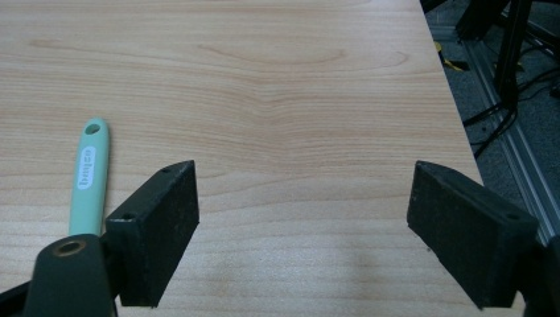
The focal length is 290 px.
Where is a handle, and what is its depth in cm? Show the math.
Position in the image: (91, 173)
Edges: (75, 175), (107, 178)
Size in the image = √((107 − 75)² + (178 − 175)²) = 32 px
Actual size ≈ 1.5 cm
Distance = focal length × actual size ÷ size in the image = 290 × 1.5 ÷ 32 = 13.6 cm
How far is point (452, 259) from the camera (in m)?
0.076
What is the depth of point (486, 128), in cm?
105.9
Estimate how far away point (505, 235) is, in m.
0.061
